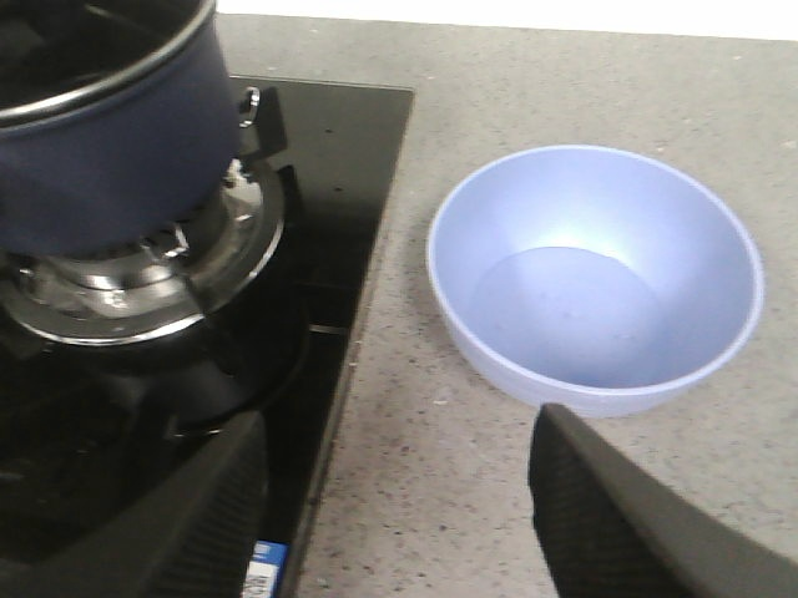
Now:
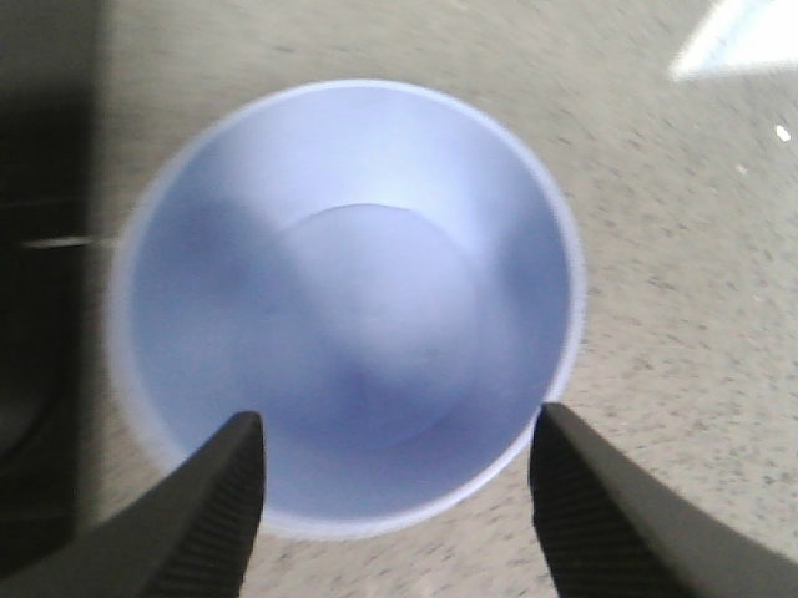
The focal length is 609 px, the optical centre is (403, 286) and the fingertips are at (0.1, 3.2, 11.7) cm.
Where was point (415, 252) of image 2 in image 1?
[611, 286]
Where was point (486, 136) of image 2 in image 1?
[695, 194]
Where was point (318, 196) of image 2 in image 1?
[542, 234]
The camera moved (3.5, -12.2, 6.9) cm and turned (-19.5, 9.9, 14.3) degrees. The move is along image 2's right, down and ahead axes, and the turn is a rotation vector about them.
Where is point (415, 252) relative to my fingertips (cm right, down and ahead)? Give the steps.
In image 1: (611, 286)
Lens distortion: small
Without the rotation = (611, 286) rotated by (19.5, -9.9, -14.3) degrees = (477, 35)
Parallax in y = 35 - 252 = -217 px
Pixels from centre = 35 - 286 = -251 px
Depth = (focal length · move down - pixels from centre · move ahead) / parallax = (609 · (-12.2) - (-251) · 6.9) / (-217) = (-7429.8 - (-1731.9)) / (-217) = -5697.9 / (-217) = 26.3 cm
Right of the camera = (x - centre x) · depth / focal length = (415 - 403) · 26.3 / 609 = 0.5 cm
Down from the camera = (y - centre y) · depth / focal length = (252 - 286) · 26.3 / 609 = -1.5 cm
From the fingertips = (right, down, depth) - fingertips = (0.5, -1.5, 26.3) - (0.1, 3.2, 11.7) = (0.4, -4.7, 14.6) cm
Is that point where the fingertips would close? no
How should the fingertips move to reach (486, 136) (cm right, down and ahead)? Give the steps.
In image 1: (695, 194)
Lens distortion: small
Without the rotation = (695, 194) rotated by (19.5, -9.9, -14.3) degrees = (544, -88)
Parallax in y = -88 - 136 = -224 px
Pixels from centre = -88 - 286 = -374 px
Depth = (focal length · move down - pixels from centre · move ahead) / parallax = (609 · (-12.2) - (-374) · 6.9) / (-224) = (-7429.8 - (-2580.6)) / (-224) = -4849.2 / (-224) = 21.6 cm
Right of the camera = (x - centre x) · depth / focal length = (486 - 403) · 21.6 / 609 = 2.9 cm
Down from the camera = (y - centre y) · depth / focal length = (136 - 286) · 21.6 / 609 = -5.3 cm
From the fingertips = (right, down, depth) - fingertips = (2.9, -5.3, 21.6) - (0.1, 3.2, 11.7) = (2.8, -8.5, 9.9) cm
Is that point where the fingertips would close? no
